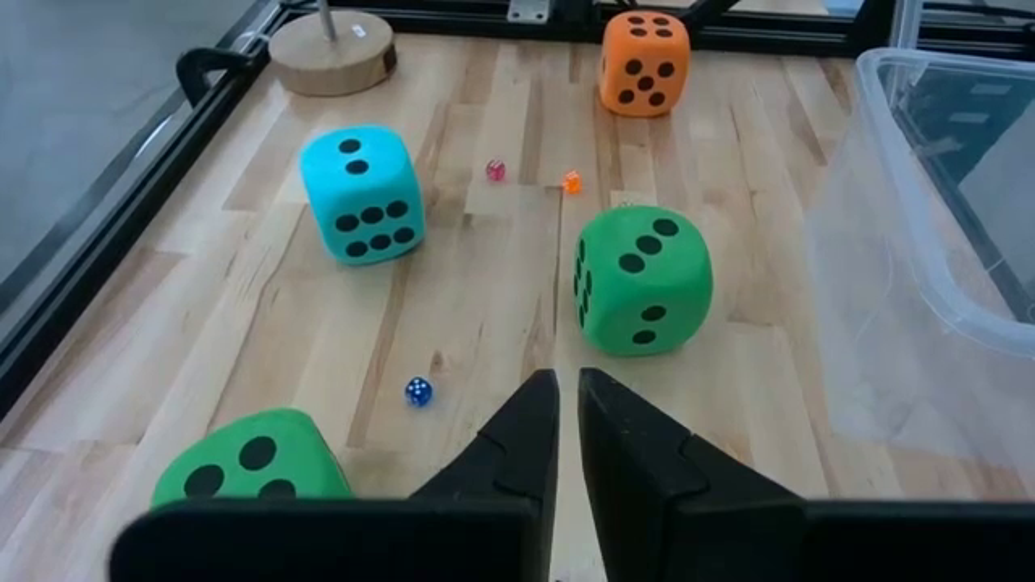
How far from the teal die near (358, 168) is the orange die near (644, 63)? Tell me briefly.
Straight line: 30.7 cm.

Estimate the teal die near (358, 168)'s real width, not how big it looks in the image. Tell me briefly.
Best guess: 7.6 cm.

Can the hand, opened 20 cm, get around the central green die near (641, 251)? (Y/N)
Y

